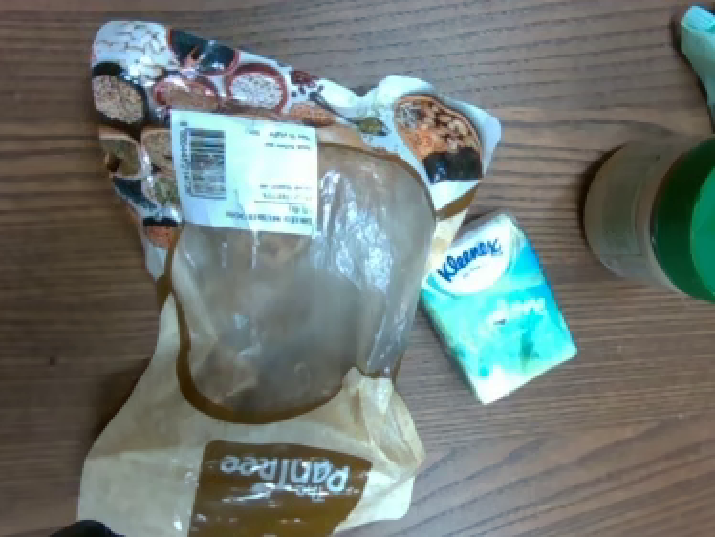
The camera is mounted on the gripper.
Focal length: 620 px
**Question:** If a marble started at the green-lidded jar and rolled straight toward the right edge of the photo, would it cross the photo's centre line?
**Answer:** No.

**Question:** If a spotlight crossed the photo starting at the left edge, would it light the green-lidded jar before or after lighting the centre?
**Answer:** After.

**Question:** If you swept your eyes down from the top edge of the picture, which of the teal tissue pack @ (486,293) or the green-lidded jar would you come to first?
**Answer:** The green-lidded jar.

